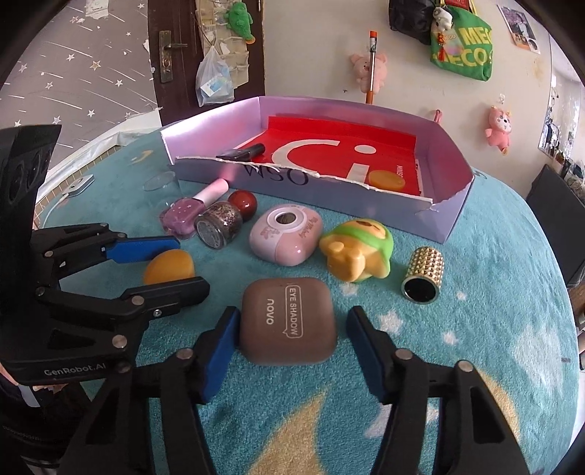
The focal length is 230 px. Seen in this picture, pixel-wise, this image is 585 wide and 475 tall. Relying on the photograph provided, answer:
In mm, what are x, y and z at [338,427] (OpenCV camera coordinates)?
(21, 82, 81)

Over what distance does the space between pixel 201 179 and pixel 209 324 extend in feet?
0.562

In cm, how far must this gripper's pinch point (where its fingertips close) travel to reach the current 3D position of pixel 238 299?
3.6

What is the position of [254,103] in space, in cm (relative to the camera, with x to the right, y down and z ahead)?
(-6.9, -26.7, 33.2)

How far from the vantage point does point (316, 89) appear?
1.056 metres

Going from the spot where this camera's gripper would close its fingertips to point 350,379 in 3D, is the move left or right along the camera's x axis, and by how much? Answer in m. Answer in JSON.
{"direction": "right", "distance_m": 0.028}

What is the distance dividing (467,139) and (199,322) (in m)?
1.386

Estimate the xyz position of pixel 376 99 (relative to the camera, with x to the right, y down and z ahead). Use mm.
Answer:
(451, -835, 939)

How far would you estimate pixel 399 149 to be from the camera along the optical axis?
0.953ft

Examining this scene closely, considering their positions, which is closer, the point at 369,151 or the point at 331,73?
the point at 369,151

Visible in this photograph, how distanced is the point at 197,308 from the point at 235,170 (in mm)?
125

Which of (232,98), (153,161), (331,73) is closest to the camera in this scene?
(153,161)

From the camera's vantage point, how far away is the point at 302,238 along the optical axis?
0.454 ft

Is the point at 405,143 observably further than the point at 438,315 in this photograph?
Yes

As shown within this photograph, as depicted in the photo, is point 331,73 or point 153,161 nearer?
point 153,161

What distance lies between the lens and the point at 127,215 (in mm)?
205

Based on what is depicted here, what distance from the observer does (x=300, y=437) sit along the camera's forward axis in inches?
3.07

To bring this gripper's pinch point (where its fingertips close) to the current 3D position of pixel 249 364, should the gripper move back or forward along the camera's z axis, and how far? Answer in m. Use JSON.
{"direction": "back", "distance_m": 0.024}

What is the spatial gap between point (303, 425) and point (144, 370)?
7.4 centimetres

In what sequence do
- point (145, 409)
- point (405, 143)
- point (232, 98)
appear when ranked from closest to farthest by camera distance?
point (145, 409), point (405, 143), point (232, 98)

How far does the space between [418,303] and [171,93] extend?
106.1cm

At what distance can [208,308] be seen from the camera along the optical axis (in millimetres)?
128

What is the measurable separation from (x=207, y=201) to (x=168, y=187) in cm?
4.5

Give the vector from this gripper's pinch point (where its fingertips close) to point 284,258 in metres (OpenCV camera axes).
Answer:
(-0.006, -0.033, 0.009)

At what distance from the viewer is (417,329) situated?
0.373 feet

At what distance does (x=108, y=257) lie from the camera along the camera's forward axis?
114 millimetres

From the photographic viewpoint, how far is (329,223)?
0.179 meters
